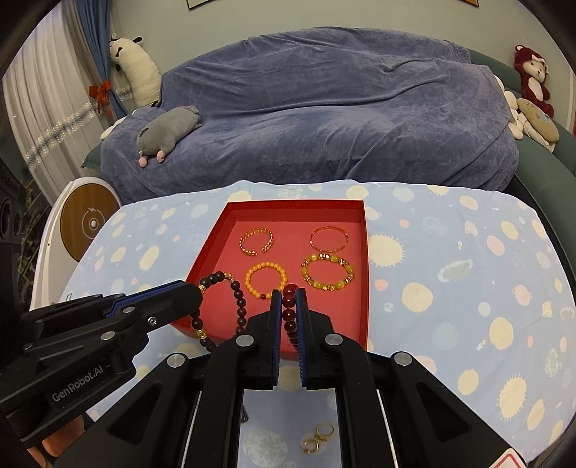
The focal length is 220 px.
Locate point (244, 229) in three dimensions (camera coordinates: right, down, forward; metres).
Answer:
(-0.084, -0.023, 0.410)

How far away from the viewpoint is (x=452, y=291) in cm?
25.3

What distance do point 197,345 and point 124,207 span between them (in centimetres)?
61.1

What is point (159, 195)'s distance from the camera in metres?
1.009

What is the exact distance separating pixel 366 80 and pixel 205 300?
1219mm

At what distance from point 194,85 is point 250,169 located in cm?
90.8

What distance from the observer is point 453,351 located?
0.655 ft

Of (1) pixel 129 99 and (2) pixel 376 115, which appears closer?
(2) pixel 376 115

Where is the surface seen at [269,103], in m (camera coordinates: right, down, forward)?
(-0.107, -0.761, 1.055)

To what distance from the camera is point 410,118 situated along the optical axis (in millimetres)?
761

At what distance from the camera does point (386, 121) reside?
2.616 ft

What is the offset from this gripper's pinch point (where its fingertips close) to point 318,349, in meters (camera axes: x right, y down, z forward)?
(0.010, 0.004, -0.052)

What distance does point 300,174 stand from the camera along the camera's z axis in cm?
87.7

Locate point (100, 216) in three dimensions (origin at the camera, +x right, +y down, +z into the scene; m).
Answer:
(-1.050, -0.145, 0.911)

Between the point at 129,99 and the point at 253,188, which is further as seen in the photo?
the point at 129,99

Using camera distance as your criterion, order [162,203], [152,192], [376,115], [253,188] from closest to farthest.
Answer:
[253,188], [162,203], [376,115], [152,192]

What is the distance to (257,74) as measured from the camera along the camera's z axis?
0.988 metres

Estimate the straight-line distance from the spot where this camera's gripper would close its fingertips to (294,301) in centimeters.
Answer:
0.6

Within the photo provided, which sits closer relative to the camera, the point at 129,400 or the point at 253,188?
the point at 129,400

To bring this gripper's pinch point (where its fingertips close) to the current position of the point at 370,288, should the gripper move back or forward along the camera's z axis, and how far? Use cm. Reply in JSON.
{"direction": "forward", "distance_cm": 15.9}

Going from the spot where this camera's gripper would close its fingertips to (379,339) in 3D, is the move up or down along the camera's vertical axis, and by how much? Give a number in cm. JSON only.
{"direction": "down", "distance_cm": 8.3}

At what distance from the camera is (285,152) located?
0.828 metres

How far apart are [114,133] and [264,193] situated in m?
1.229

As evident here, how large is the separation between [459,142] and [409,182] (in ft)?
1.014

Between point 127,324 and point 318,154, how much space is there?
847mm

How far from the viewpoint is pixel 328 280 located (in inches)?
12.17

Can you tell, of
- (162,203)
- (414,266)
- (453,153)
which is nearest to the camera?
(414,266)
